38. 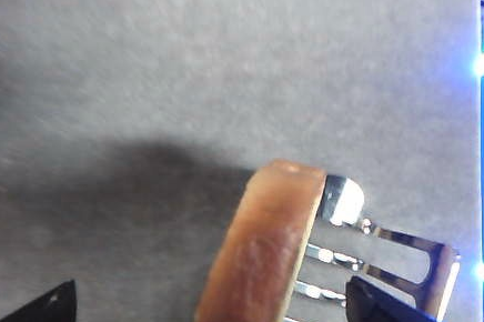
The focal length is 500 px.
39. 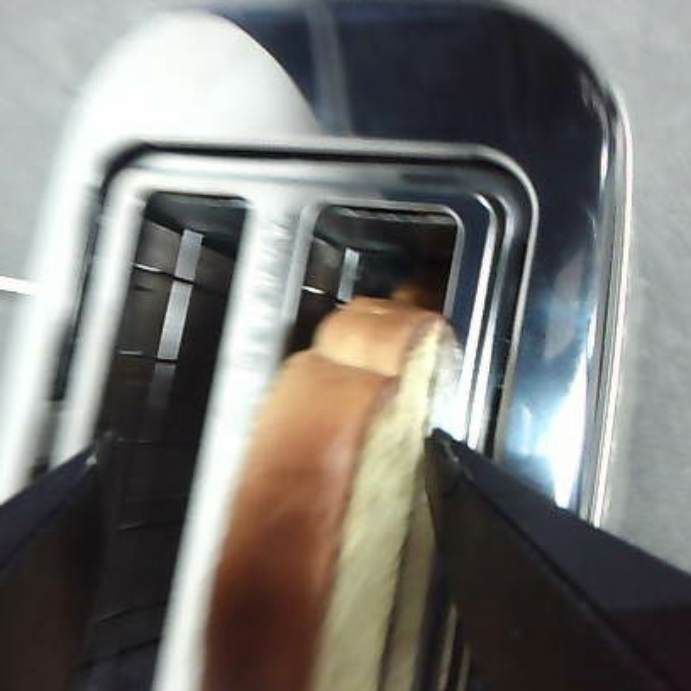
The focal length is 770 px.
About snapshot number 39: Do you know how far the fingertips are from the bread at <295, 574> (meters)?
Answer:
approx. 0.013 metres
